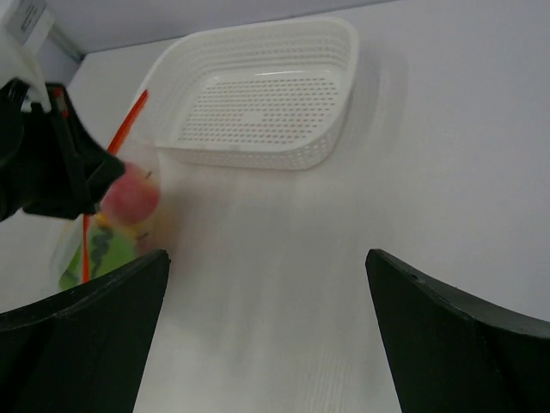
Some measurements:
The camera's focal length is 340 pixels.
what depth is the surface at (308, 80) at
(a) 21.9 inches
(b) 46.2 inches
(a)
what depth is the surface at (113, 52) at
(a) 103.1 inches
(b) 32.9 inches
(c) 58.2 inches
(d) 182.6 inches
(b)
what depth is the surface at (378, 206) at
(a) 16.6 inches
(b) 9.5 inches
(a)
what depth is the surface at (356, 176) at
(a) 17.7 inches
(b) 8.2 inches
(a)
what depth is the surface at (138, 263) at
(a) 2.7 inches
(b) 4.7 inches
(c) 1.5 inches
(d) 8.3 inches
(b)
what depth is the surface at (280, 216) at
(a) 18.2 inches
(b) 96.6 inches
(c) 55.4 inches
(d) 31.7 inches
(a)
